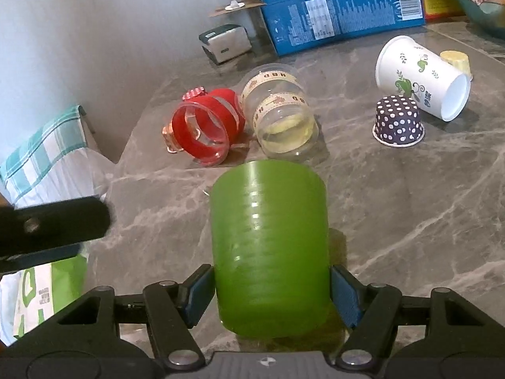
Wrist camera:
[request] Teleop here, how wide is the green plastic cup at (270,212) so I can set the jaws (centimetres)?
[reply] around 5.2 centimeters
[request] How big is the green plastic cup at (270,212) along its longest side (centimetres)?
[reply] around 8.0 centimeters
[request] The white cup at (408,70) is how far from the green plastic cup at (270,212) (centimetres)?
[reply] around 20.3 centimeters
[request] Work out how far the white cup at (408,70) is from the camera's viewpoint. Answer in centimetres.
[reply] around 22.8 centimeters
